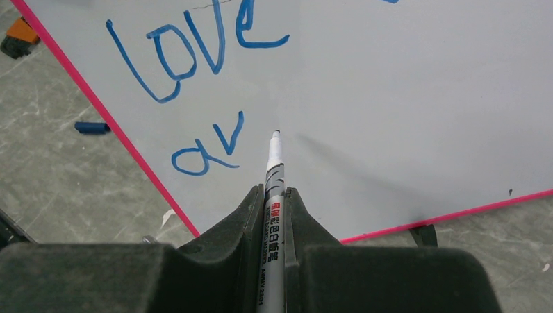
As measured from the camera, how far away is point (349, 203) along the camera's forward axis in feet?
0.835

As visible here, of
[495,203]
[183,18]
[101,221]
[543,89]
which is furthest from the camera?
[101,221]

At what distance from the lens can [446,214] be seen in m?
0.266

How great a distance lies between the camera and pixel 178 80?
0.189 metres

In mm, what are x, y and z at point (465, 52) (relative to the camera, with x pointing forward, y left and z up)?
(178, -116, 64)

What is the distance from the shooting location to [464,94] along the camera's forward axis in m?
0.195

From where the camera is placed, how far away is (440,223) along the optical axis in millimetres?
286

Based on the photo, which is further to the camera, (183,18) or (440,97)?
(440,97)

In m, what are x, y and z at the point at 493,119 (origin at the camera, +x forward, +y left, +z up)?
(0.207, -0.154, 0.026)

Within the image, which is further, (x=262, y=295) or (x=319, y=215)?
(x=319, y=215)

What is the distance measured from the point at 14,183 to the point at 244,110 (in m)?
0.366

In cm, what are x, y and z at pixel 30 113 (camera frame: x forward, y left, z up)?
(41.0, 32.8, 5.7)

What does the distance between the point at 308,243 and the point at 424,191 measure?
203 millimetres

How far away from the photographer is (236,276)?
0.065 meters

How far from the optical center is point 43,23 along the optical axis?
16.8 cm

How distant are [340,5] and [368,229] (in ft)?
0.635

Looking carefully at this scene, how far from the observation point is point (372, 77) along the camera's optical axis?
0.617 ft

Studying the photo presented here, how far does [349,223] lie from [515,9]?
19.2 cm

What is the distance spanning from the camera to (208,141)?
0.707ft

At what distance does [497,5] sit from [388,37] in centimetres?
6.2

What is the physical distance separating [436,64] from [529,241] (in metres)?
0.211

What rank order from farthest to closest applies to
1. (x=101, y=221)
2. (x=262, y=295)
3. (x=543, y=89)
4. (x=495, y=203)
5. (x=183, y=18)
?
(x=101, y=221)
(x=495, y=203)
(x=543, y=89)
(x=183, y=18)
(x=262, y=295)
